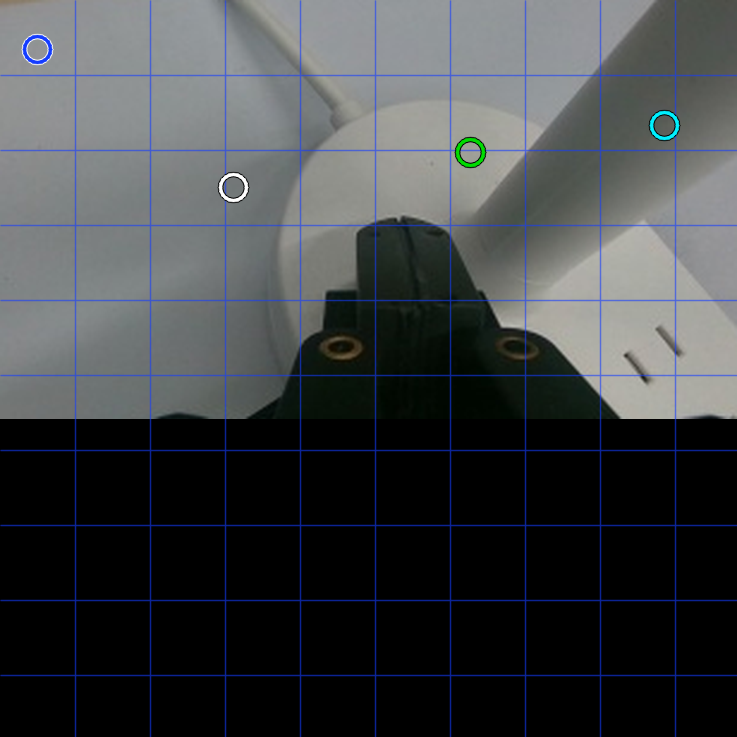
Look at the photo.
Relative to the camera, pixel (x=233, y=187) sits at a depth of 151mm.
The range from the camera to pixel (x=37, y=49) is 159mm.
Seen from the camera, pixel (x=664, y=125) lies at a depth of 68mm.
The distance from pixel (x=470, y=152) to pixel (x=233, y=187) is 68mm.
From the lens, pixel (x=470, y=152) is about 138mm away.
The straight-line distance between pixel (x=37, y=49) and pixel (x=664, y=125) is 172mm.
